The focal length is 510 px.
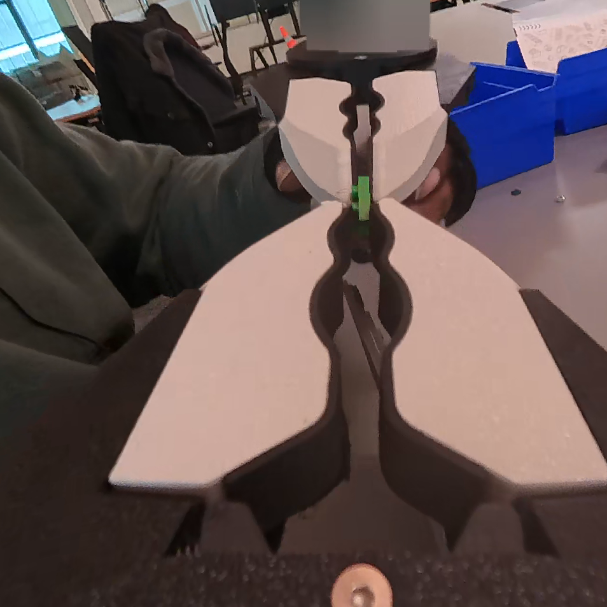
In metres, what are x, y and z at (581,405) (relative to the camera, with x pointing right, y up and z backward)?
(0.040, -0.014, -0.072)

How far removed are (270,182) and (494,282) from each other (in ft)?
0.862

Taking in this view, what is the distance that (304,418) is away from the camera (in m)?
0.074

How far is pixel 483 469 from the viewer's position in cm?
6.6

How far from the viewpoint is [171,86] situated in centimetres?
135.5

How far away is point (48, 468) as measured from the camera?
73 mm

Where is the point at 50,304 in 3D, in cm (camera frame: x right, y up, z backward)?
(-15.9, 0.3, -35.0)

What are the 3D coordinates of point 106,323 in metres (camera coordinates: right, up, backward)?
(-0.139, -0.011, -0.391)

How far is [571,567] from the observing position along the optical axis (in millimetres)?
53

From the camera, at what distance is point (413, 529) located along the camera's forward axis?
277mm

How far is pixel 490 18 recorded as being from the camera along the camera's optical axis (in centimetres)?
132.8

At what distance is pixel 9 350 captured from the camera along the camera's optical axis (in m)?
0.293

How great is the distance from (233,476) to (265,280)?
0.040 metres

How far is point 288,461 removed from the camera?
0.071 metres
